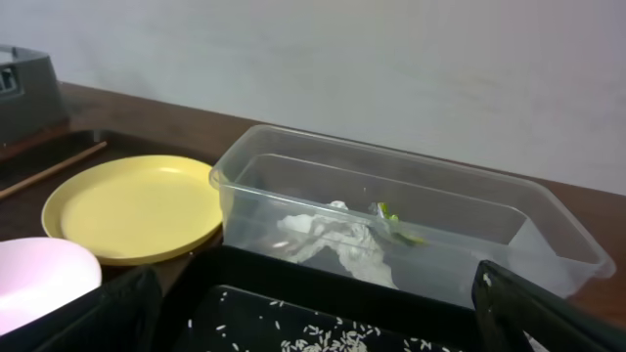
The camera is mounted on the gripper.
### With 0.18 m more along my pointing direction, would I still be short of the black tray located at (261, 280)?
no

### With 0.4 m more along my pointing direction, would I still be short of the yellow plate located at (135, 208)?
no

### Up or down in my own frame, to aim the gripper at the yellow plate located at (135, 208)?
In the gripper frame, pointing straight at the yellow plate located at (135, 208) requires the gripper to move down.

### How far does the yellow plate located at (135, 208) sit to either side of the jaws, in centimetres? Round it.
Laterally, the yellow plate located at (135, 208) lies away from the gripper tips by 20 cm to the left.

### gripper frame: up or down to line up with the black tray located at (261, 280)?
In the tool frame, pointing straight at the black tray located at (261, 280) requires the gripper to move down.

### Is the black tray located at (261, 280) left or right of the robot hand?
In the photo, the black tray located at (261, 280) is found to the left of the gripper.

